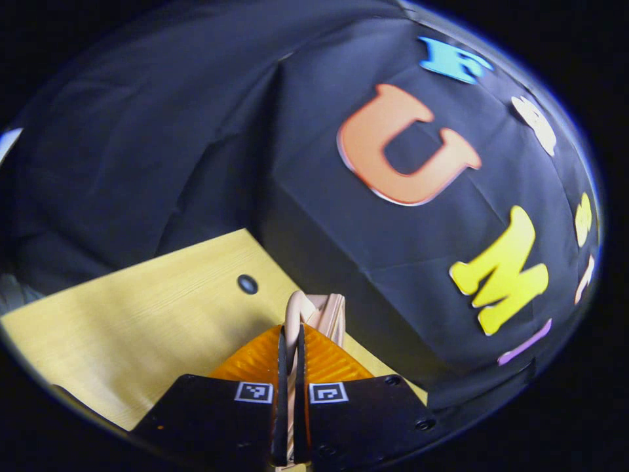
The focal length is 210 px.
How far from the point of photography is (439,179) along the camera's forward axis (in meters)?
0.379

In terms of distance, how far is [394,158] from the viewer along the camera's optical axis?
0.394 meters

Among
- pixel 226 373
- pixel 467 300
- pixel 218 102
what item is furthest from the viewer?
pixel 467 300

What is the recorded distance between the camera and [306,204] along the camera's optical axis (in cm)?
45.0

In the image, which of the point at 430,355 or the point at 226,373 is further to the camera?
the point at 430,355

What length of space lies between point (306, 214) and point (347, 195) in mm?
100

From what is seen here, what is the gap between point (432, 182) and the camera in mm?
384

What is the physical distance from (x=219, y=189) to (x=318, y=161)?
0.267 meters

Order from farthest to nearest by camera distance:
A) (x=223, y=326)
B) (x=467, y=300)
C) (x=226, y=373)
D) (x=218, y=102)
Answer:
(x=467, y=300) > (x=218, y=102) > (x=223, y=326) > (x=226, y=373)

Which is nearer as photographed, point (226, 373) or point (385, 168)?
point (226, 373)

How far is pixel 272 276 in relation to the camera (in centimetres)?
46.4

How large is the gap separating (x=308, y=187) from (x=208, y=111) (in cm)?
29.8

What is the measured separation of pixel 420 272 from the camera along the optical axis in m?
0.431

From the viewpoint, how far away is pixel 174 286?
253 mm

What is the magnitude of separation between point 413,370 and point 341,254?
0.542 metres

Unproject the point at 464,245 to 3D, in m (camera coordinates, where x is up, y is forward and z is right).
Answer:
(-0.023, 0.393, 0.351)

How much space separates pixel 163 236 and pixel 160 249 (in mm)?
59

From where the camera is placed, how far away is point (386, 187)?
410 mm

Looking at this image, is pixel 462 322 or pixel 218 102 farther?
pixel 462 322

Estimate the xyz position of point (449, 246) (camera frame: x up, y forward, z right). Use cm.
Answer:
(-2.7, 40.4, 31.2)

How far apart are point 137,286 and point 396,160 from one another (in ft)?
1.739

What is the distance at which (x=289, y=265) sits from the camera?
1.673 ft

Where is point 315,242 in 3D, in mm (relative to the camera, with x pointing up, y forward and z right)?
(-18, 471, 2)
